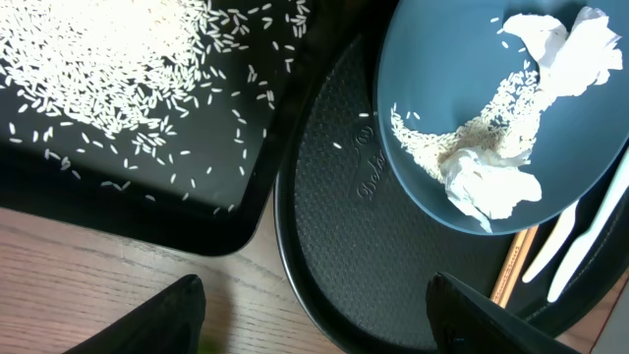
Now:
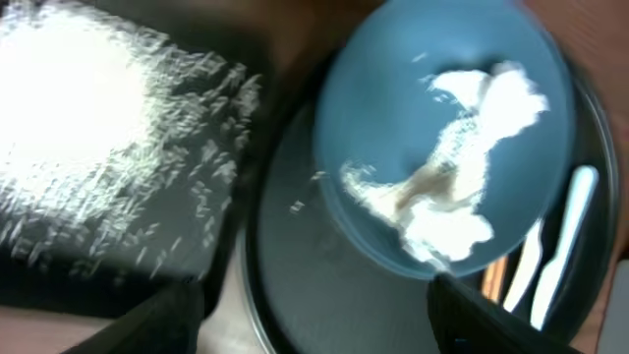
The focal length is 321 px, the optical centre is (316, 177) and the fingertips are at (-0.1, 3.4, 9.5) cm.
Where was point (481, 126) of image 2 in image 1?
[544, 80]
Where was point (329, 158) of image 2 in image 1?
[381, 98]
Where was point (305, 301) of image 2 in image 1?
[334, 242]
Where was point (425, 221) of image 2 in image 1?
[471, 175]
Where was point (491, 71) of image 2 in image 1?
[574, 17]
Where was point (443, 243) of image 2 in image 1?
[486, 200]
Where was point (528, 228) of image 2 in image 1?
[578, 194]
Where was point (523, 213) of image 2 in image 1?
[574, 180]
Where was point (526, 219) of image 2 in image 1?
[577, 185]
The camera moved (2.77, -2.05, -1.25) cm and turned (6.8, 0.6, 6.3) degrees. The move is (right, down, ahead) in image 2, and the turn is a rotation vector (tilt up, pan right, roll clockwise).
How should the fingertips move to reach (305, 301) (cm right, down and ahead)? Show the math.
In image 1: (334, 242)
Lens distortion: small
Without the rotation = (334, 242) rotated by (-6.8, -0.6, -6.3) degrees = (341, 280)
Parallax in x = 341 - 305 = 36 px
Pixels from centre = 341 - 316 = 25 px
Depth = (focal length * move right - pixels from centre * move ahead) / parallax = (321 * 2.77 - 25 * (-1.25)) / 36 = (889.17 - (-31.25)) / 36 = 920.42 / 36 = 25.6 cm
Right of the camera = (x - centre x) * depth / focal length = (305 - 316) * 25.6 / 321 = -0.9 cm
Down from the camera = (y - centre y) * depth / focal length = (301 - 177) * 25.6 / 321 = 9.9 cm
Offset = (right, down, depth) - fingertips = (-0.9, 9.9, 25.6) - (-0.1, 3.4, 9.5) = (-0.8, 6.5, 16.1) cm
Between the fingers? no
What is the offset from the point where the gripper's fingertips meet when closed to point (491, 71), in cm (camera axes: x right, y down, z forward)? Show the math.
In image 1: (574, 17)
Lens distortion: small
Without the rotation = (574, 17) rotated by (-6.8, -0.6, -6.3) degrees = (539, 38)
Parallax in x = 539 - 491 = 48 px
Pixels from centre = 539 - 316 = 223 px
Depth = (focal length * move right - pixels from centre * move ahead) / parallax = (321 * 2.77 - 223 * (-1.25)) / 48 = (889.17 - (-278.75)) / 48 = 1167.92 / 48 = 24.3 cm
Right of the camera ≈ 13.4 cm
Down from the camera ≈ -8.2 cm
Offset = (right, down, depth) - fingertips = (13.4, -8.2, 24.3) - (-0.1, 3.4, 9.5) = (13.5, -11.6, 14.8) cm
Between the fingers? no
